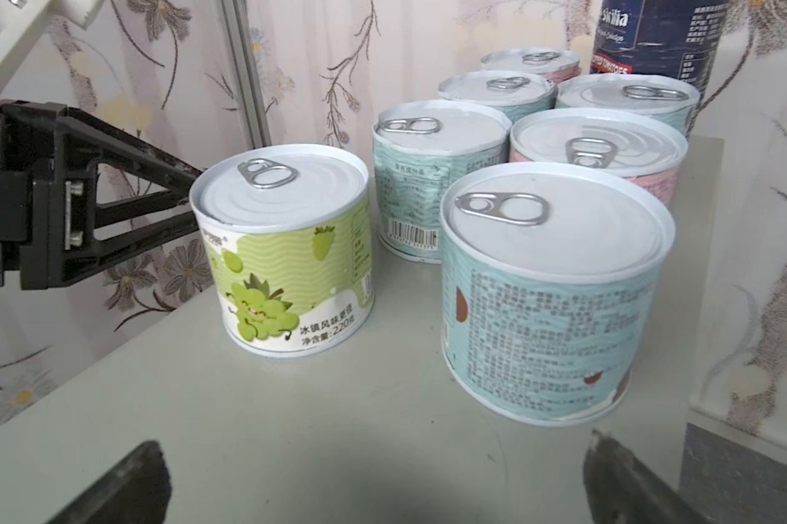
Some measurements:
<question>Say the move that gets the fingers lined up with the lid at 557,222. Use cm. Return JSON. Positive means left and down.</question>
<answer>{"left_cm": -6.5, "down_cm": -2.2}</answer>
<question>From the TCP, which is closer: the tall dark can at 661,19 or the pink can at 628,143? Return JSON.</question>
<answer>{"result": "pink can"}</answer>
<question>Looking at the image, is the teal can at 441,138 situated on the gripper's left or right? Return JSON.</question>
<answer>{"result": "right"}</answer>
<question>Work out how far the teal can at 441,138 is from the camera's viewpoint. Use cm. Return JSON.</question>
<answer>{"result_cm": 21.6}</answer>
